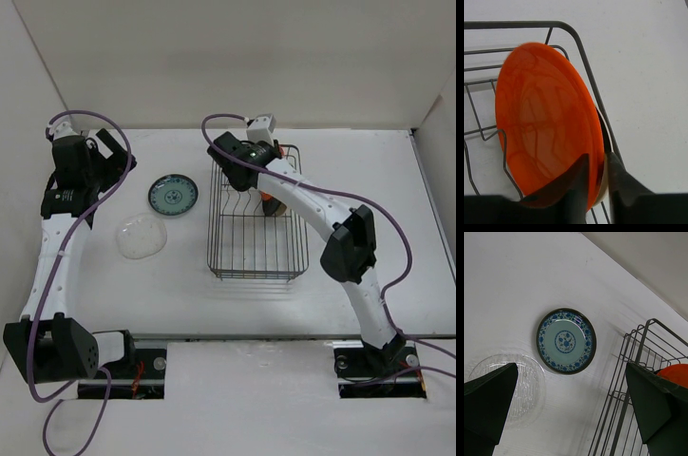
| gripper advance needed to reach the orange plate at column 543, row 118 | 5 cm. |
